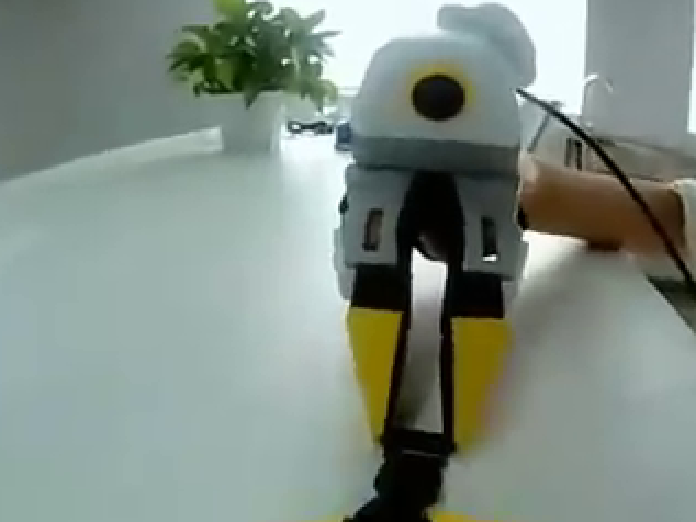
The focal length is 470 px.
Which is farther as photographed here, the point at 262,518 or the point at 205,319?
the point at 205,319

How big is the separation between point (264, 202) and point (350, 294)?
32.7 centimetres

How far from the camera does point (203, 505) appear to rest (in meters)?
0.126

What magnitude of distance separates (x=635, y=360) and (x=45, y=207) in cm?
66.3

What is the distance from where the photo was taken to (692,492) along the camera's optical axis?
0.118m

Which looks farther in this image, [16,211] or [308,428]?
[16,211]

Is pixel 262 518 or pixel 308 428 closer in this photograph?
pixel 262 518

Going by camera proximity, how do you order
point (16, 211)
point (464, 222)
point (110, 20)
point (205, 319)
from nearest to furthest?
point (464, 222)
point (205, 319)
point (16, 211)
point (110, 20)

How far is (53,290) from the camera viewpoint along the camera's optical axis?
0.911 feet

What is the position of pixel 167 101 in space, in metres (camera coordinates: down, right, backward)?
(-0.921, -1.028, -2.406)

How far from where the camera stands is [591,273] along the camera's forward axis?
323 mm

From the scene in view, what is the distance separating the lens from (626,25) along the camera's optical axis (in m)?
1.780

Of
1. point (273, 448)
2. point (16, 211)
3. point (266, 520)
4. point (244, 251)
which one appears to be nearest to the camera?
point (266, 520)

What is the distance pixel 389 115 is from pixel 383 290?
77mm

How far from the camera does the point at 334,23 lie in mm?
2202

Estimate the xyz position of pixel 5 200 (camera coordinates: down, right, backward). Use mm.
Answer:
(-112, -558, -602)

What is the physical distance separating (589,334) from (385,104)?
0.542ft

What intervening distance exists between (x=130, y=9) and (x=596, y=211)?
2827mm

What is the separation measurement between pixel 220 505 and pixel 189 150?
0.968 meters

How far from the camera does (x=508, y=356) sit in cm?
21.2

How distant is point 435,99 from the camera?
7.43 inches

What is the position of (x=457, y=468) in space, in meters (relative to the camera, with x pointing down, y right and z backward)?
(0.071, 0.037, -0.144)

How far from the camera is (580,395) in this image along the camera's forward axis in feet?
0.591
